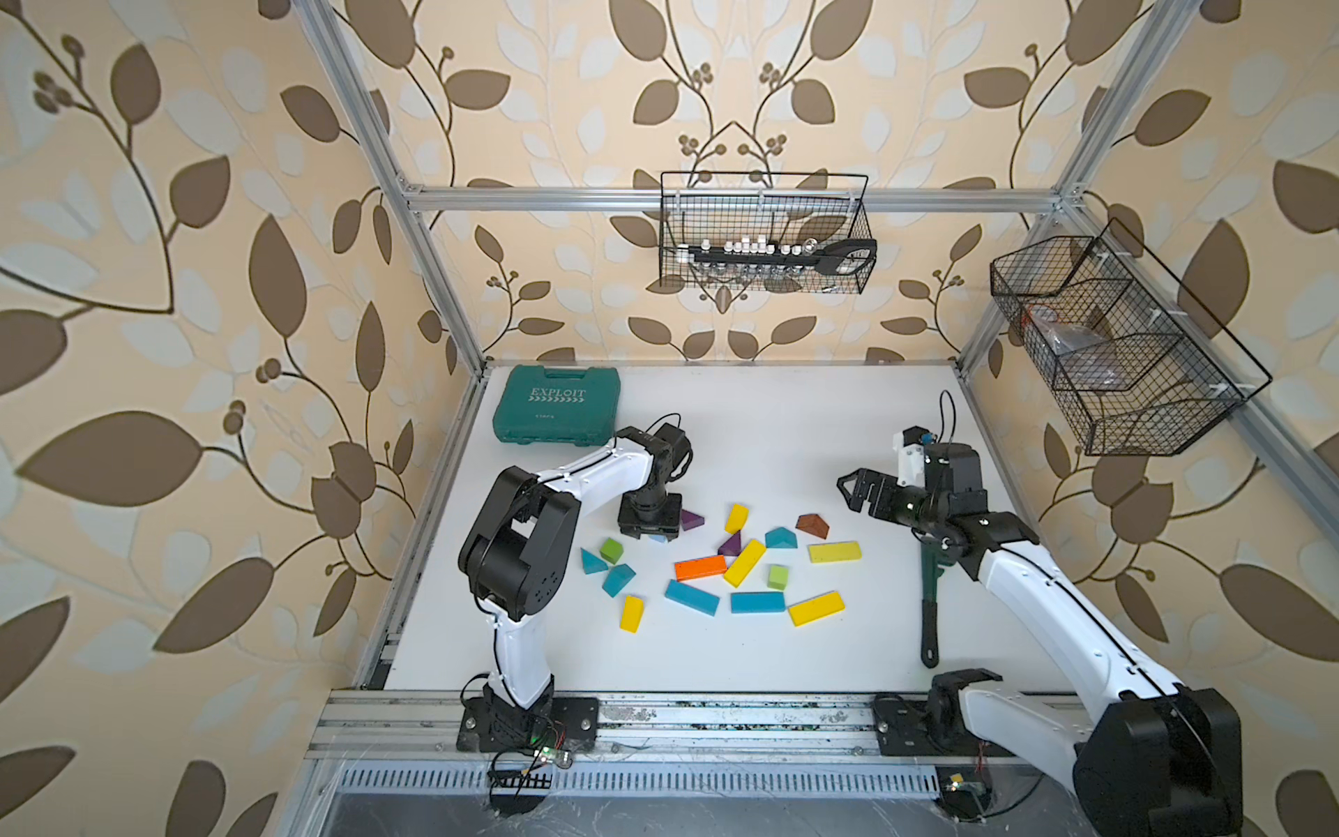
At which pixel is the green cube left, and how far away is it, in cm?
(611, 551), 92.5 cm
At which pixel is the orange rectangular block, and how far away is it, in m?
(697, 567), 0.908 m
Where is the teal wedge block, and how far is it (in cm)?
(618, 578), 87.9 cm
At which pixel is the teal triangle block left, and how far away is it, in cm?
(591, 565), 89.6 cm
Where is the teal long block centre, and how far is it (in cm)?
(753, 600), 87.4 cm
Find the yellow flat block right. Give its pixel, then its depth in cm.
(837, 552), 92.8 cm
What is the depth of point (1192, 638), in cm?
71.3
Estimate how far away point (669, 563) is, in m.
0.915
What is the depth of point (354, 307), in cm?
84.3
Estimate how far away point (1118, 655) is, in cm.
44.4
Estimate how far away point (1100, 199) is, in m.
0.867
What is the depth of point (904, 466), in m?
0.755
